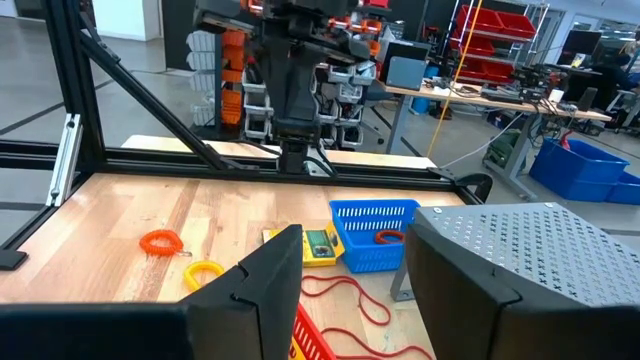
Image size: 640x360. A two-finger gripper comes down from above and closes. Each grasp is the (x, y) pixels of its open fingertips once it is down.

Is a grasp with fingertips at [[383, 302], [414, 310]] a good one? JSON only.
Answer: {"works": false, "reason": "misses"}

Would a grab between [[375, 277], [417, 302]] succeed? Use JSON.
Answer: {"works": true}

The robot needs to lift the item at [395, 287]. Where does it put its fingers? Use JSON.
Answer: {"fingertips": [[386, 287], [409, 290]]}

